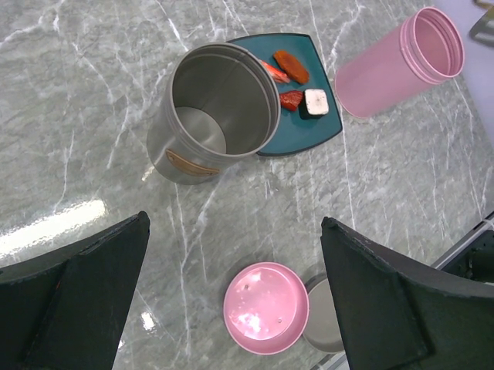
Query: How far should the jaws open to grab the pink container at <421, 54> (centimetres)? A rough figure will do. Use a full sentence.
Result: Edge to edge, the pink container at <421, 54> spans 10 centimetres.
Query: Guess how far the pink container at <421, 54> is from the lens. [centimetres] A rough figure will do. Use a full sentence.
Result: The pink container at <421, 54> is at a depth of 39 centimetres.
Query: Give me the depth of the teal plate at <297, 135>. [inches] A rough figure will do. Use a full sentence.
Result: The teal plate at <297, 135> is at a depth of 18 inches.
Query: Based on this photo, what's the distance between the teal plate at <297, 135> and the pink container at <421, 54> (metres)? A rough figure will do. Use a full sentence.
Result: The actual distance between the teal plate at <297, 135> and the pink container at <421, 54> is close to 0.19 metres.
